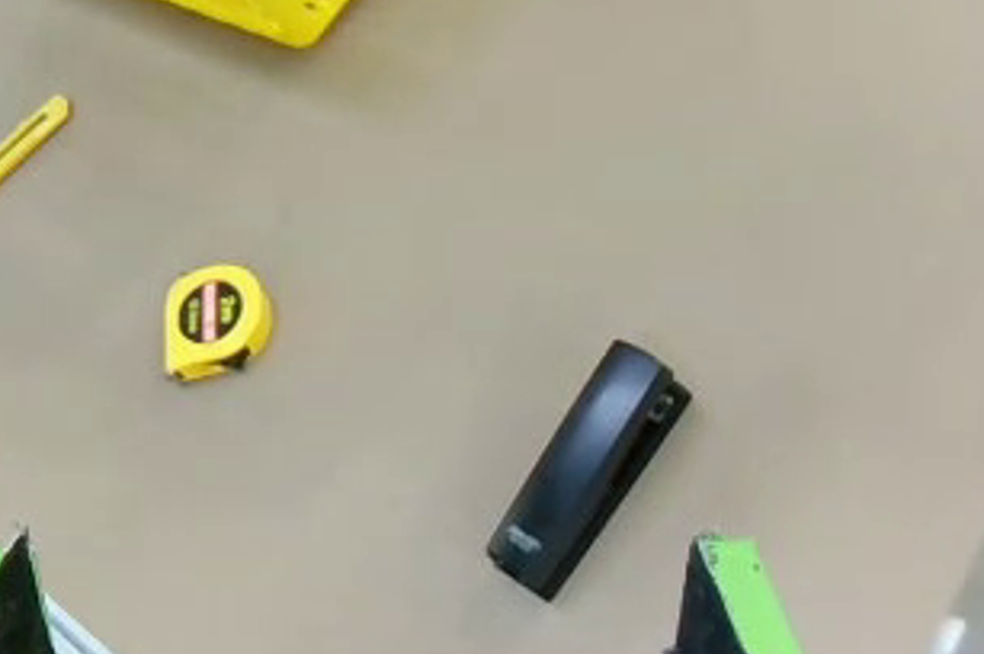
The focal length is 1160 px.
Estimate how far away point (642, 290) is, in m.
0.570
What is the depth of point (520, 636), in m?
0.501
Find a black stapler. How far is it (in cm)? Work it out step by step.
Position in the image: (584, 469)
Edge pixels: (510, 578), (659, 362)
Size in the image = sqrt((659 - 510)**2 + (578 - 362)**2) = 262 px
True size ~ 11.5 cm
Depth = focal length * true size / size in the image = 1160 * 11.5 / 262 = 50.9 cm
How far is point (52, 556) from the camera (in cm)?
61.0
